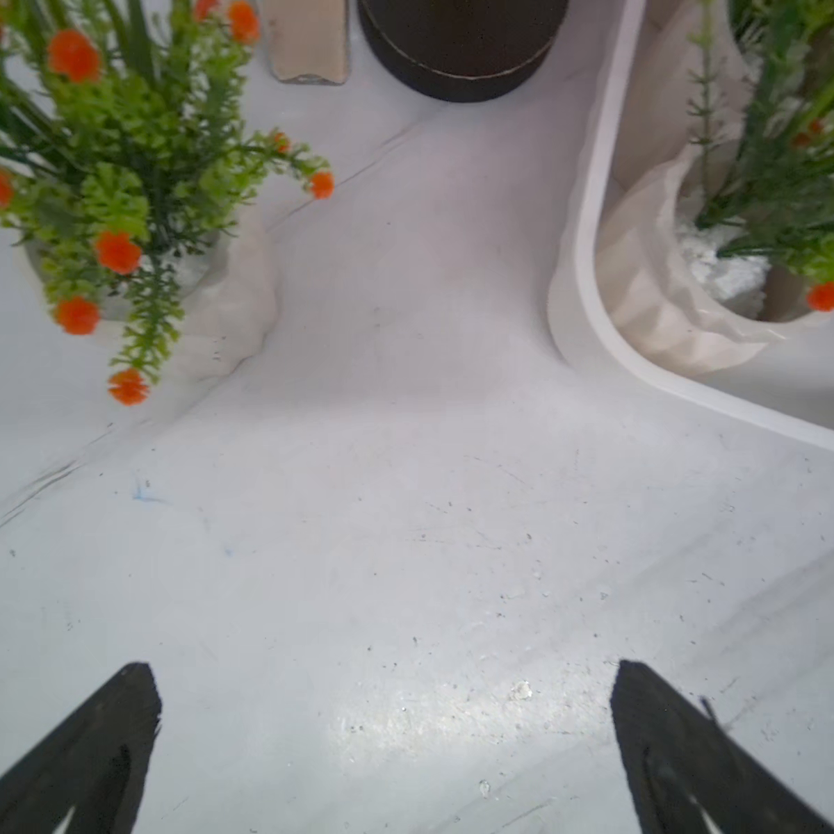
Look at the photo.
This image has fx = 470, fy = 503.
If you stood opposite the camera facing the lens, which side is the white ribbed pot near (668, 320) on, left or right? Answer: Left.
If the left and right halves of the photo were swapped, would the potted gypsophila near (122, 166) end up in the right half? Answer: Yes.
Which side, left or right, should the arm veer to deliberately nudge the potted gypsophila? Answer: Left.
